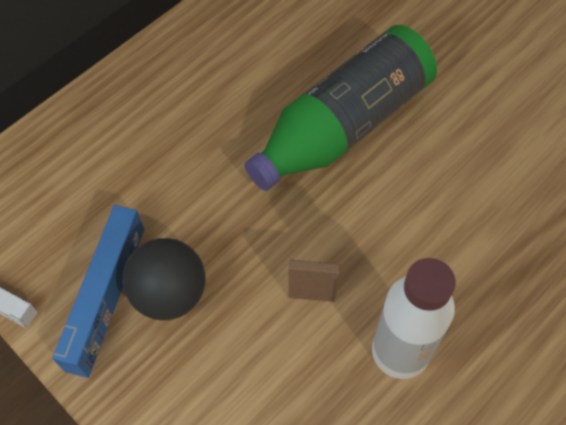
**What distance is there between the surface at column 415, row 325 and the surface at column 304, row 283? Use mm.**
roughly 117 mm

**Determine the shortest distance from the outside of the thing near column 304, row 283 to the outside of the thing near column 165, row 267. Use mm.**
roughly 64 mm

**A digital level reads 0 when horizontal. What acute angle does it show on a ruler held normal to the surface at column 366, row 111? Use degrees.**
roughly 38°

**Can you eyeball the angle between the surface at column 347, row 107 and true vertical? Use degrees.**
roughly 61°

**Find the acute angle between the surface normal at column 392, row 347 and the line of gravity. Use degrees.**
roughly 90°

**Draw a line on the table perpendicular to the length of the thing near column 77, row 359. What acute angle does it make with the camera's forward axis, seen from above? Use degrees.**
roughly 76°

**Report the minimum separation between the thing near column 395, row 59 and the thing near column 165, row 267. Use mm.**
roughly 81 mm

